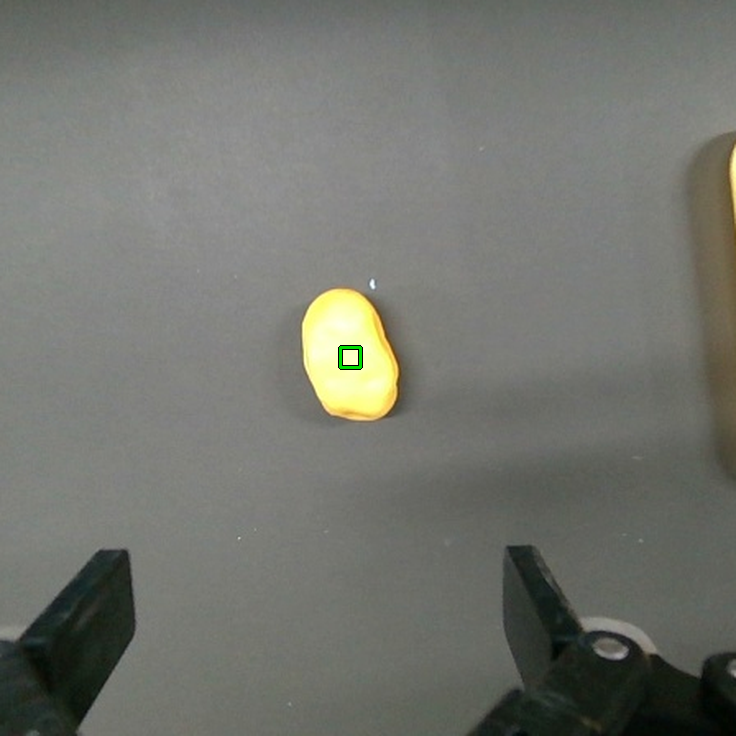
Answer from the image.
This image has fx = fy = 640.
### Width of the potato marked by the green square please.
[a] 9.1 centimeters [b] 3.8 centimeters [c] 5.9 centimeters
c

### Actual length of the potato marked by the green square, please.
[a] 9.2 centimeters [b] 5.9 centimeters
a

